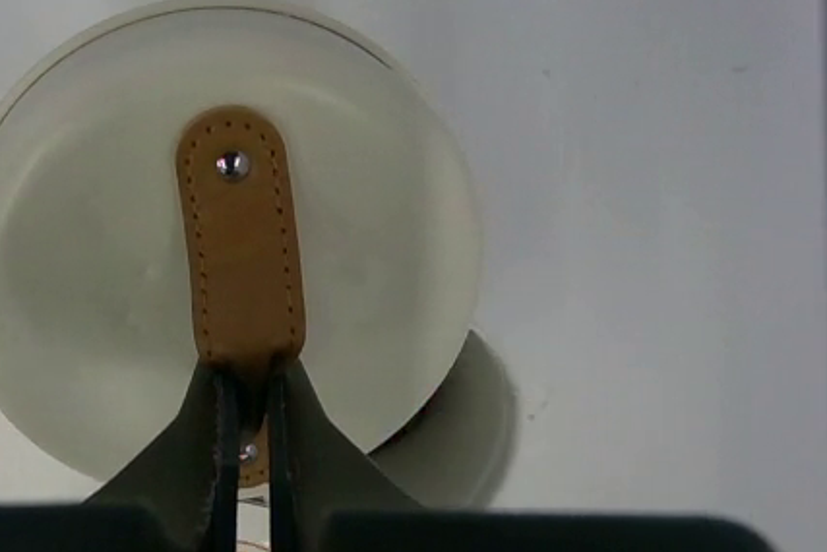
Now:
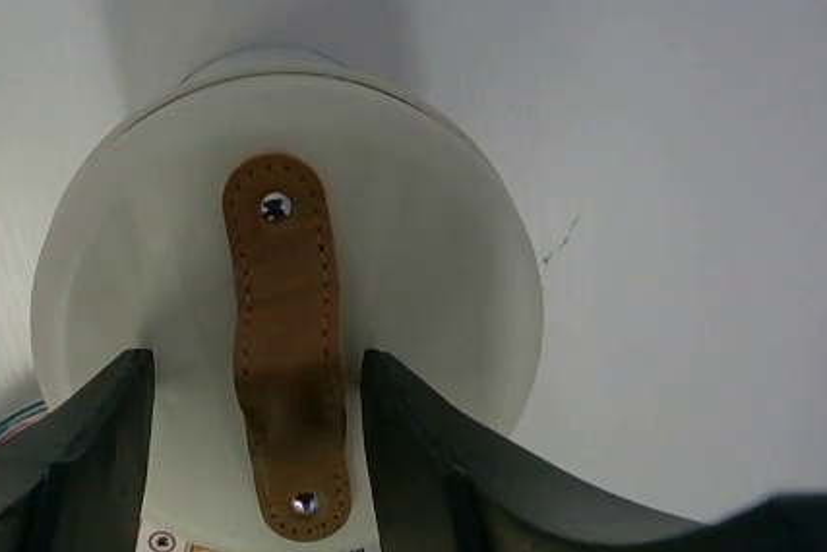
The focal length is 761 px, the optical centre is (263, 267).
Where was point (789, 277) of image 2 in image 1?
[703, 441]
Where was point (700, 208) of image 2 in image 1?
[636, 386]
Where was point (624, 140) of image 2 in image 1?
[582, 335]
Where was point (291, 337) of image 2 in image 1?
moved
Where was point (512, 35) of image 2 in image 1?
[506, 260]
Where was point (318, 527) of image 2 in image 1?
moved
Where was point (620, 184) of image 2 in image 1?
[581, 365]
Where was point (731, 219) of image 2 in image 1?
[658, 395]
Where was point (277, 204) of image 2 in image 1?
moved
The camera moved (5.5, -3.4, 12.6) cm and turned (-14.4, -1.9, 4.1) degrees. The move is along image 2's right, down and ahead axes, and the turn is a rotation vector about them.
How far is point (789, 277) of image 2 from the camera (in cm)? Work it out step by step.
Match in image 1: (703, 441)
Lens distortion: small
Without the rotation = (703, 441) rotated by (14.4, 1.9, -4.1) degrees = (733, 216)
Shift in y = 216 − 277 = -61 px
Pixels from centre = 216 − 267 = -51 px
Depth = (focal length × move down − pixels from centre × move ahead) ÷ shift = (761 × (-3.4) − (-51) × 12.6) ÷ (-61) = (-2587.4 − (-642.6)) ÷ (-61) = -1944.8 ÷ (-61) = 31.9 cm
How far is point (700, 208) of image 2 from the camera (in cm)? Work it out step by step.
Match in image 1: (636, 386)
Lens distortion: small
Without the rotation = (636, 386) rotated by (14.4, 1.9, -4.1) degrees = (667, 166)
Shift in y = 166 − 208 = -42 px
Pixels from centre = 166 − 267 = -101 px
Depth = (focal length × move down − pixels from centre × move ahead) ÷ shift = (761 × (-3.4) − (-101) × 12.6) ÷ (-42) = (-2587.4 − (-1272.6)) ÷ (-42) = -1314.8 ÷ (-42) = 31.3 cm
